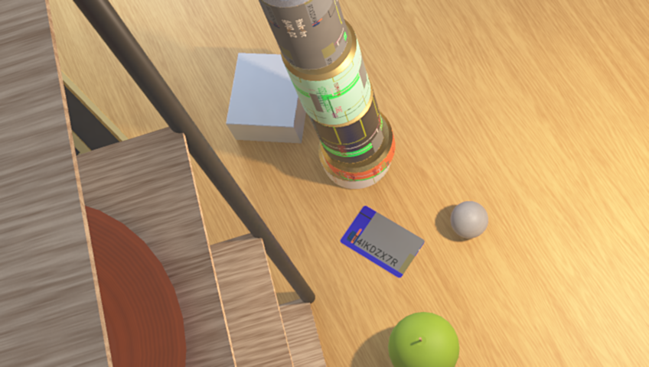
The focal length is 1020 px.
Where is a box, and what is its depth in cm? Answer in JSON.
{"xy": [264, 101], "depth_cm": 122.5}
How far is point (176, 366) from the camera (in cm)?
64.7
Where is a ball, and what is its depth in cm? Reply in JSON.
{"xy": [469, 219], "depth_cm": 113.6}
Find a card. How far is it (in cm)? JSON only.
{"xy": [382, 241], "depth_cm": 118.8}
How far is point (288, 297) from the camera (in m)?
1.184
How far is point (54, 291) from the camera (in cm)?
42.6
